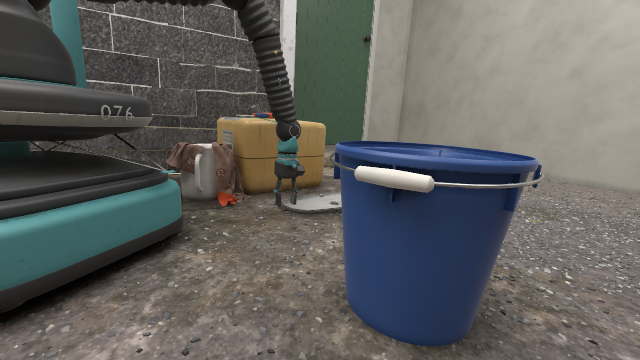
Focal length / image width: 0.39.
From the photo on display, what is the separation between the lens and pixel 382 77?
113.44 inches

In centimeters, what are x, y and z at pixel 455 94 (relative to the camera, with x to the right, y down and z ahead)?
(126.4, -79.7, 248.2)

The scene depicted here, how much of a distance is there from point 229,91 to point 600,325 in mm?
1569

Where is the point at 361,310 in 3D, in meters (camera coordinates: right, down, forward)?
(0.063, 0.198, 0.405)

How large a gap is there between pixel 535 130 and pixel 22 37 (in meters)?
2.552

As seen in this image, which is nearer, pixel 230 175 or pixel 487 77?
pixel 230 175

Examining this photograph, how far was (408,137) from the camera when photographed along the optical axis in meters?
3.012

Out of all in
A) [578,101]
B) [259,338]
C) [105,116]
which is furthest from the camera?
[578,101]

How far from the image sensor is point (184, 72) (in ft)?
4.391

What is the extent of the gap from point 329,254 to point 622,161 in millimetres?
2022

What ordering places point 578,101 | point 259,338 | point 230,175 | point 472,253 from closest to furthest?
point 472,253
point 259,338
point 230,175
point 578,101

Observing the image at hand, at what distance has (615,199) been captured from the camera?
1355mm

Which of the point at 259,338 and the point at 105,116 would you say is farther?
the point at 105,116

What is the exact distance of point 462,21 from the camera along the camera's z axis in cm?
238.8

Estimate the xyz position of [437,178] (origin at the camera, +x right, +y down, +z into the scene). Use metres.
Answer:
(0.129, -0.002, 0.293)

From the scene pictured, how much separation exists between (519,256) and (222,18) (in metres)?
1.590

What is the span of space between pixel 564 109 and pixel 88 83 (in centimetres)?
274.1

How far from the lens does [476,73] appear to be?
7.546ft

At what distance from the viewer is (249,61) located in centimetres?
146.9

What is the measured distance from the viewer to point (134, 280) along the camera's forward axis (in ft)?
1.567

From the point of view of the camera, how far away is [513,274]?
0.568 m

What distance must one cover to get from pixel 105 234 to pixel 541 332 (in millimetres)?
726
